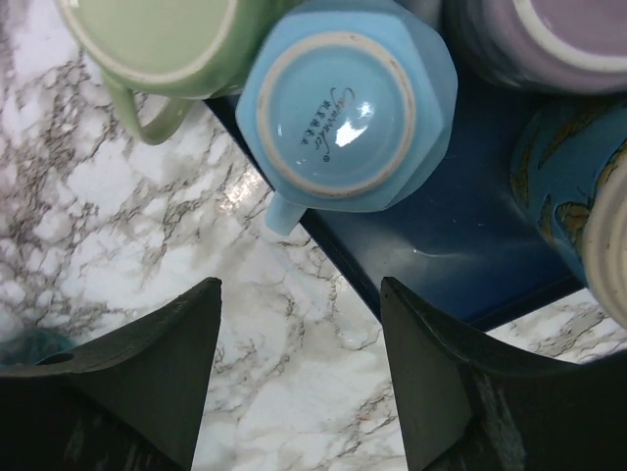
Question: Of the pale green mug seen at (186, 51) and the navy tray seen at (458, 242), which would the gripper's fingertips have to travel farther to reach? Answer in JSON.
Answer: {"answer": "navy tray"}

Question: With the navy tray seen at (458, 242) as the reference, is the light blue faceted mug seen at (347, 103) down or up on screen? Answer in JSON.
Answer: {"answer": "up"}

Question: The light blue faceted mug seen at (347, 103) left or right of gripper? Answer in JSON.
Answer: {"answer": "right"}

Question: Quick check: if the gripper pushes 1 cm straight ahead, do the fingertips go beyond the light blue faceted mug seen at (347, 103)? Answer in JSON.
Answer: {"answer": false}

